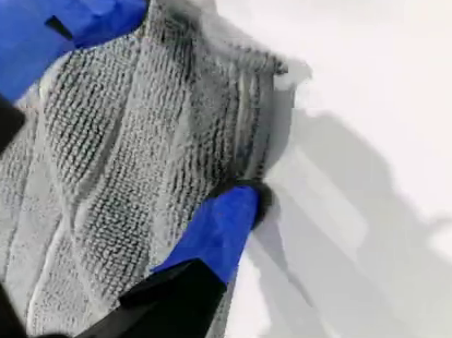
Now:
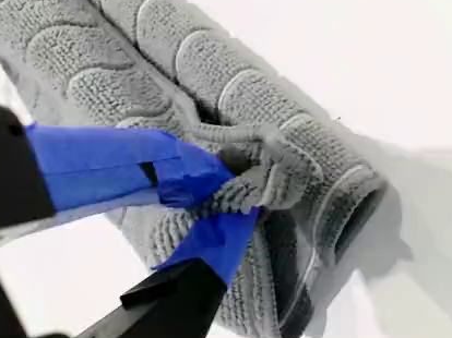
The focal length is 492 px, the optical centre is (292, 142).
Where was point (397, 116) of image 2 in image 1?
out of view
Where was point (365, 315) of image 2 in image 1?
out of view
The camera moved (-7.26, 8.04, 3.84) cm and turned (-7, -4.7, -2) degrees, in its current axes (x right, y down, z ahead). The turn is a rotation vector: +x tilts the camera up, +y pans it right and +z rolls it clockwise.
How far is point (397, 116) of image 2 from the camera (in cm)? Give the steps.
In image 1: out of view, so can't triangulate
Depth: about 14.0 cm
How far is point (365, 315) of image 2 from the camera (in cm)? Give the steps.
In image 1: out of view, so can't triangulate
Depth: about 16.3 cm
